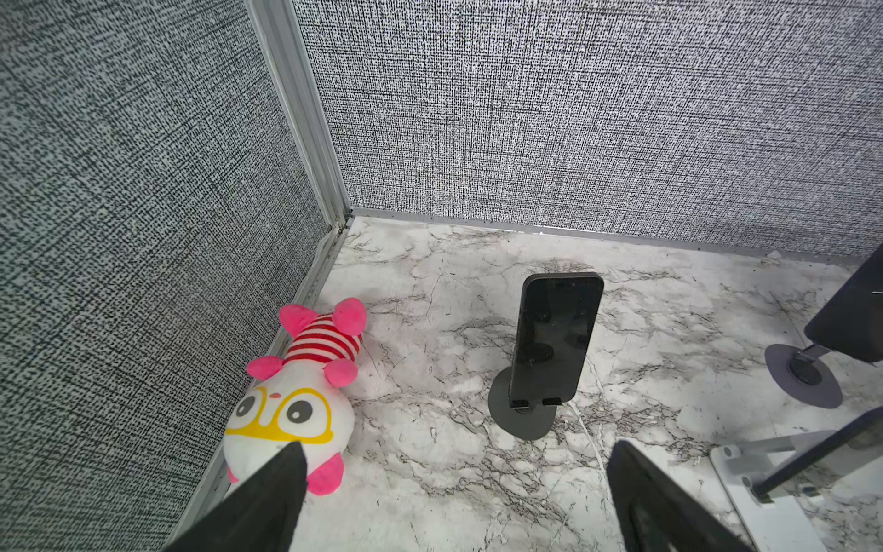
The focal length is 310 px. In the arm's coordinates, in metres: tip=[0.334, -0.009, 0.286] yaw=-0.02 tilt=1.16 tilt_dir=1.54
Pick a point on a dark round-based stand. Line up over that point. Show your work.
Dark round-based stand: pixel (529, 424)
Where the gripper would land: (445, 528)
Error right in the picture ~ 0.099 m
Error up in the picture ~ 0.094 m
Picture right, in the arm's axes = (cos(yaw), sin(yaw)) = (cos(-0.02), sin(-0.02)) = (1.000, -0.020)
Picture up, in the arm's axes = (-sin(yaw), cos(yaw)) = (0.020, 1.000)
Move = error right * picture right + error up * picture up = 0.099 * (1.000, -0.020) + 0.094 * (0.020, 1.000) = (0.101, 0.092) m
Goal = tip + move = (0.334, -0.009) + (0.101, 0.092) = (0.435, 0.083) m
Length of the move = sqrt(0.101**2 + 0.092**2) = 0.137 m
Already lined up (within 0.02 m)? 0.137 >= 0.02, so no
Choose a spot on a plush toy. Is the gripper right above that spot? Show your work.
Plush toy: pixel (295, 407)
Where the gripper would land: (445, 528)
Error right in the picture ~ -0.147 m
Error up in the picture ~ 0.085 m
Picture right, in the arm's axes = (cos(yaw), sin(yaw)) = (cos(-0.02), sin(-0.02)) = (1.000, -0.020)
Picture up, in the arm's axes = (-sin(yaw), cos(yaw)) = (0.020, 1.000)
Move = error right * picture right + error up * picture up = -0.147 * (1.000, -0.020) + 0.085 * (0.020, 1.000) = (-0.145, 0.088) m
Goal = tip + move = (0.334, -0.009) + (-0.145, 0.088) = (0.189, 0.079) m
Length of the move = sqrt((-0.145)**2 + 0.088**2) = 0.170 m
Lined up (within 0.02 m)? 0.170 >= 0.02, so no
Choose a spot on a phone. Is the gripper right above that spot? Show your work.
Phone: pixel (559, 297)
Where the gripper would land: (445, 528)
Error right in the picture ~ 0.097 m
Error up in the picture ~ 0.143 m
Picture right, in the arm's axes = (cos(yaw), sin(yaw)) = (cos(-0.02), sin(-0.02)) = (1.000, -0.020)
Picture up, in the arm's axes = (-sin(yaw), cos(yaw)) = (0.020, 1.000)
Move = error right * picture right + error up * picture up = 0.097 * (1.000, -0.020) + 0.143 * (0.020, 1.000) = (0.100, 0.141) m
Goal = tip + move = (0.334, -0.009) + (0.100, 0.141) = (0.434, 0.132) m
Length of the move = sqrt(0.100**2 + 0.141**2) = 0.173 m
Lined up (within 0.02 m)? 0.173 >= 0.02, so no
